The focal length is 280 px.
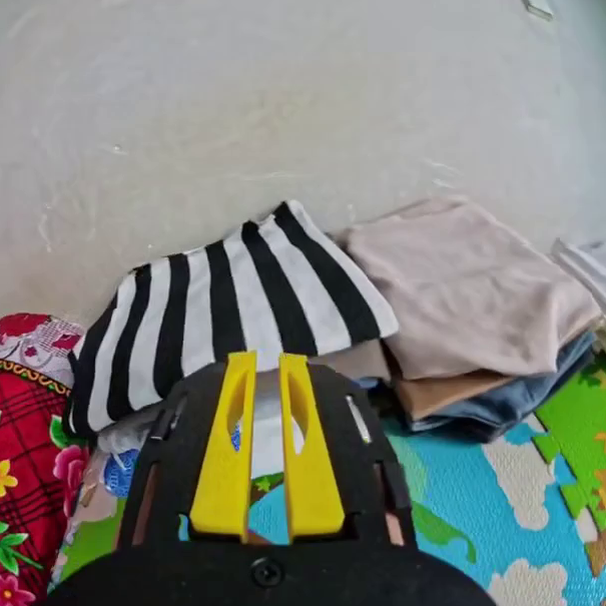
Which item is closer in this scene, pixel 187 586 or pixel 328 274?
pixel 187 586

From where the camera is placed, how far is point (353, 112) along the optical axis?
470 mm

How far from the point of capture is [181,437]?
7.2 cm

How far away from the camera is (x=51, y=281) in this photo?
0.512 m

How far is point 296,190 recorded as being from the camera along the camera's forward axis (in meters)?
0.530

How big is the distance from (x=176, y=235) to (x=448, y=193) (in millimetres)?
581

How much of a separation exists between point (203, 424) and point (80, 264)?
25.64 inches

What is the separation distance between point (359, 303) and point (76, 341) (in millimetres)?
613

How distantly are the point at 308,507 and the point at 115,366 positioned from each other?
0.331m

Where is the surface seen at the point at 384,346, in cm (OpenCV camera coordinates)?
(10.5, 5.3, 35.3)

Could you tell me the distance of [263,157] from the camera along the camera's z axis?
49.1cm

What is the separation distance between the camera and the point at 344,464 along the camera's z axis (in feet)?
0.225

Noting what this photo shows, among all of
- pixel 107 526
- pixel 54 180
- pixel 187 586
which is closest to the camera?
pixel 187 586

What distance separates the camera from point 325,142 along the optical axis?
1.614 ft

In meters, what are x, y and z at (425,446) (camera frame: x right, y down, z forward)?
(0.164, 0.179, 0.317)

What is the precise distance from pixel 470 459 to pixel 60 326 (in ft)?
2.675

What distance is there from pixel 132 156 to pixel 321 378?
0.561 meters

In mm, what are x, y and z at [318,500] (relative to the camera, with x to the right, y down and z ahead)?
(5, 48, 59)

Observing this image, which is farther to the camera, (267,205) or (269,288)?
(267,205)

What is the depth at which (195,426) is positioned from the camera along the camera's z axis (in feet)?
0.250

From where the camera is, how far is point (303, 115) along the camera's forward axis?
46.2 cm

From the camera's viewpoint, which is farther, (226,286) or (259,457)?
(226,286)

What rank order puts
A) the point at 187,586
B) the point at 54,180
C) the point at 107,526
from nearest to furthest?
the point at 187,586 < the point at 107,526 < the point at 54,180
